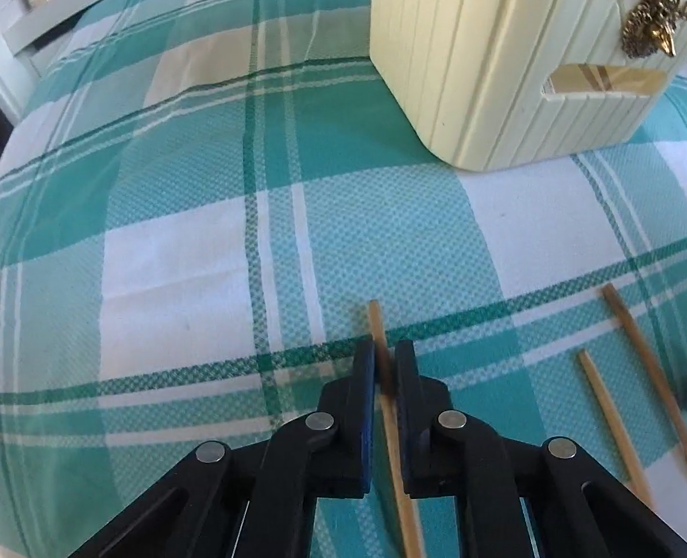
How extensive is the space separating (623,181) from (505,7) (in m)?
0.140

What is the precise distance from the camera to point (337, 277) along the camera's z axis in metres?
0.139

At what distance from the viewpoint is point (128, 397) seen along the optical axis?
123mm

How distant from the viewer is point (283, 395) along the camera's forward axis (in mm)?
123

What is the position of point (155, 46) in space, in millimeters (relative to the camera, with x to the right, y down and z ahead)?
(-165, -190, 221)

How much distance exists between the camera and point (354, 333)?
0.131 meters

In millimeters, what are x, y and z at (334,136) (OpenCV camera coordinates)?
(-6, -70, 166)

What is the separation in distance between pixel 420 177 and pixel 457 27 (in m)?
0.072

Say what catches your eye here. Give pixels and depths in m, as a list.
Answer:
- wooden chopstick (375,320): 0.132 m
- checked cloth (200,248): 0.146 m
- cream ribbed utensil holder (475,30): 0.092 m

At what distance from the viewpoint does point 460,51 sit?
104mm

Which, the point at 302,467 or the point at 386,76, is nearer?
the point at 302,467

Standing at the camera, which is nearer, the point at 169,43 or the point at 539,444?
the point at 539,444

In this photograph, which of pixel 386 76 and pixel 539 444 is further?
pixel 386 76

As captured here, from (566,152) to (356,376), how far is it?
15.9cm

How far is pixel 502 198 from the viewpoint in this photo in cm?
15.0

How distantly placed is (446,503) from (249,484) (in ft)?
0.247

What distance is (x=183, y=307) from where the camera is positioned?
13.7cm

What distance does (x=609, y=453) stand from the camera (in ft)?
0.341
